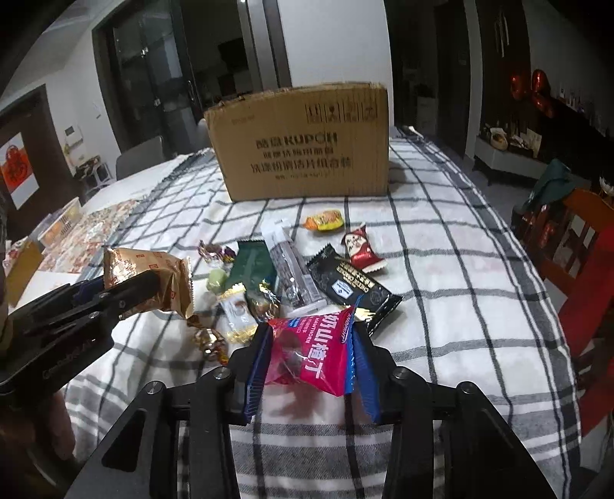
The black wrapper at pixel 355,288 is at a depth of 7.4 inches.
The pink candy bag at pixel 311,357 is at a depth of 4.2 inches.
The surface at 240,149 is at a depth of 10.9 inches.
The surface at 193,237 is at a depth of 11.8 inches.
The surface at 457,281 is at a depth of 7.6 inches.
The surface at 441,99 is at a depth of 90.0 inches.
